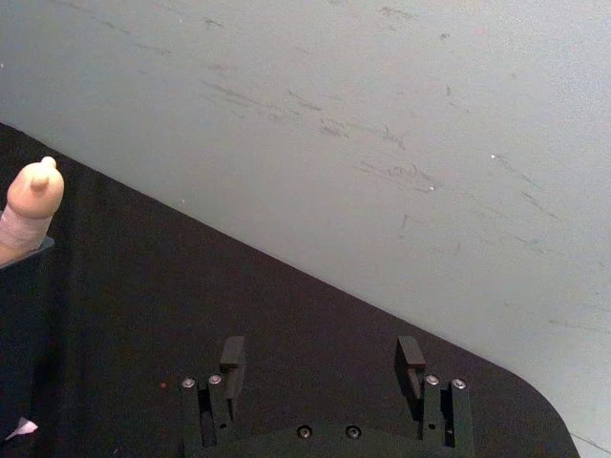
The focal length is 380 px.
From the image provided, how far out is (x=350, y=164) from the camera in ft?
1.30

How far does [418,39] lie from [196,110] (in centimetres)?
24.3

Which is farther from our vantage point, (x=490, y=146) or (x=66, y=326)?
(x=490, y=146)

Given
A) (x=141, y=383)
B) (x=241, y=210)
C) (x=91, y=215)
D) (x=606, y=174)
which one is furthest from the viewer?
(x=241, y=210)

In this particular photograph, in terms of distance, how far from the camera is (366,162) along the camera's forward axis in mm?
392

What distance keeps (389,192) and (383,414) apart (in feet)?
0.70

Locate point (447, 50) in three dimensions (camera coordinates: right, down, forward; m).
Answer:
(0.129, -0.162, 0.336)

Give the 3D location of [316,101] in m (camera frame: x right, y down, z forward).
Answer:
(0.013, -0.131, 0.384)

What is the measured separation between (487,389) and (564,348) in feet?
0.34

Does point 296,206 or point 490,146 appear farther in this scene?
point 296,206

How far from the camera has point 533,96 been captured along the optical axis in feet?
1.08

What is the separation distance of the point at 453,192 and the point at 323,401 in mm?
236

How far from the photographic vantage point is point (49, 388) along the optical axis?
23.7cm

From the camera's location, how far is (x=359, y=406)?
31.0cm

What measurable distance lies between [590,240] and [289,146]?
0.31m

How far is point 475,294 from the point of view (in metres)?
0.41

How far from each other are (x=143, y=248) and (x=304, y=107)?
0.22 metres

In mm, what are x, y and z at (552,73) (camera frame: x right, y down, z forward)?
(214, -134, 321)

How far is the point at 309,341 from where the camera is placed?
13.83 inches

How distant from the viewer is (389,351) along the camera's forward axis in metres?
0.38

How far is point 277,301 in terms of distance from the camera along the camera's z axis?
38.3 centimetres

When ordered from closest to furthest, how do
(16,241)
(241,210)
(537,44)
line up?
(16,241) < (537,44) < (241,210)

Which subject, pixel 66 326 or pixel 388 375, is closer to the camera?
pixel 66 326
